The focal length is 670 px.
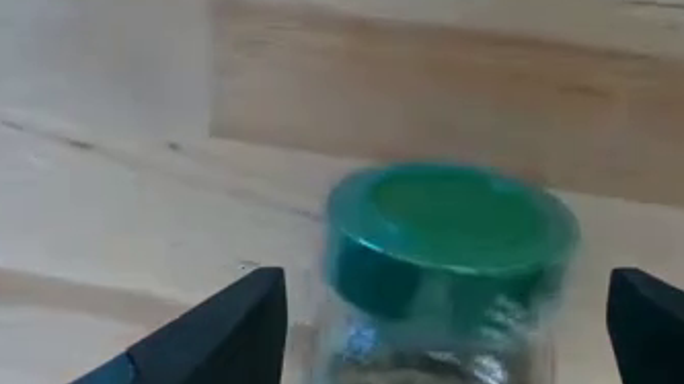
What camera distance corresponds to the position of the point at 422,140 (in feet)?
0.454

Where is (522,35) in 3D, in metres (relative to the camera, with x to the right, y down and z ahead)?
(0.035, -0.030, 0.126)

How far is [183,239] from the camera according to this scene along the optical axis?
161 millimetres

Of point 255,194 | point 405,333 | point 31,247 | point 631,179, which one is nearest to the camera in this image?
point 405,333

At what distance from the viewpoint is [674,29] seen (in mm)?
119

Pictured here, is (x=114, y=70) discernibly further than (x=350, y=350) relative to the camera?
Yes

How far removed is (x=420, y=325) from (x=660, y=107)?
6.4 cm

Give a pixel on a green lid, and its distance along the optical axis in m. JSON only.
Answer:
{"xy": [450, 228], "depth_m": 0.115}

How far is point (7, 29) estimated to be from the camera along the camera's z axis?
5.98 inches

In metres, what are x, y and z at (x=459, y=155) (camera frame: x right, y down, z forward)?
(0.025, -0.008, 0.138)

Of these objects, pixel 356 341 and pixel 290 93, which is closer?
pixel 356 341

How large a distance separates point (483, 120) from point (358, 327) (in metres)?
0.050

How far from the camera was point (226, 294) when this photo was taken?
95mm

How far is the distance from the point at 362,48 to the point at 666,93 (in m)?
0.060

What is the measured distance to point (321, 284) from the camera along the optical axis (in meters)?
0.157

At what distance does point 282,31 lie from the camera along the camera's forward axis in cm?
13.7

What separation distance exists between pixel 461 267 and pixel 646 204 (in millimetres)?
51

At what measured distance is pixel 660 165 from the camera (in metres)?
0.128
